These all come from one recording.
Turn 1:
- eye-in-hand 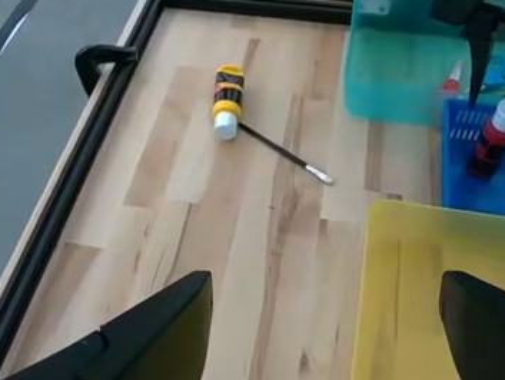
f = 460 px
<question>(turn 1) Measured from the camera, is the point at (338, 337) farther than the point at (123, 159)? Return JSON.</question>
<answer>{"answer": false}</answer>
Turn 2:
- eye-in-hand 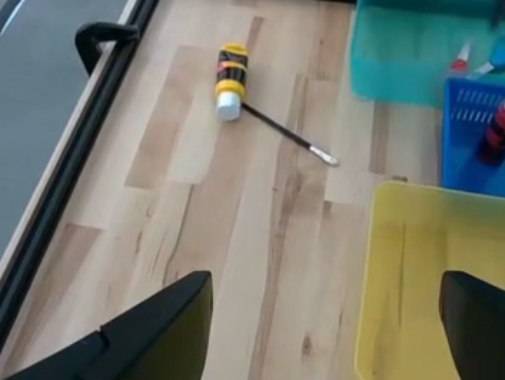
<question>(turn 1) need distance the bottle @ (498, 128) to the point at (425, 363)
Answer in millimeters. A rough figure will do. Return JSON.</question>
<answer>{"answer_mm": 243}</answer>
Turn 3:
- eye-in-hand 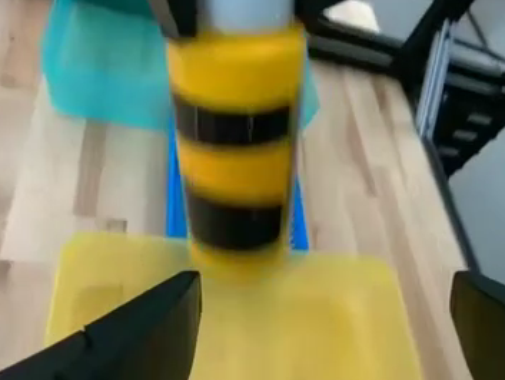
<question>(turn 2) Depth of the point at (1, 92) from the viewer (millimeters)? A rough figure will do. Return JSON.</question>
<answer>{"answer_mm": 1847}</answer>
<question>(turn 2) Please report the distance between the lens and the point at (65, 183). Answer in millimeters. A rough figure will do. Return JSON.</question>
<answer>{"answer_mm": 516}</answer>
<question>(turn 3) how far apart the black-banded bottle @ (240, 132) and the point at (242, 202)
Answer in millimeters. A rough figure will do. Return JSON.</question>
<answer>{"answer_mm": 21}</answer>
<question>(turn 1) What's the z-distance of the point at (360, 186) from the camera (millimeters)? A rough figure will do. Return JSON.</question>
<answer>{"answer_mm": 520}</answer>
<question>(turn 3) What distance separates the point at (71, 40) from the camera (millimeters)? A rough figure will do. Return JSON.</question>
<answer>{"answer_mm": 494}</answer>
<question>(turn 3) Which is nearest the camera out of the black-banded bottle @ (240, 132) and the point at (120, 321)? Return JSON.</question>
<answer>{"answer": "point at (120, 321)"}</answer>
